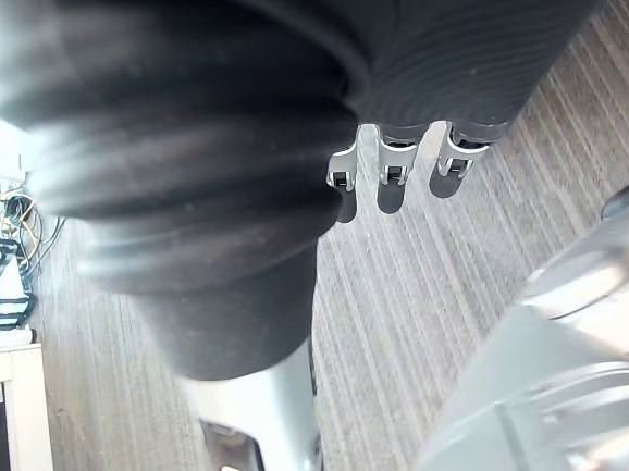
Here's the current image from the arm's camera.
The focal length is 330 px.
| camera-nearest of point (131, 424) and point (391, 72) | point (391, 72) |
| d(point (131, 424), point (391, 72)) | 118.5 centimeters |
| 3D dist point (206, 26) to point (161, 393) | 104.3 centimeters |
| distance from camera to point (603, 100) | 49.3 centimeters |
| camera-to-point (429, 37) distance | 8.6 centimeters |
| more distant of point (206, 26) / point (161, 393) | point (161, 393) |
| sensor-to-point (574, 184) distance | 50.2 centimeters |
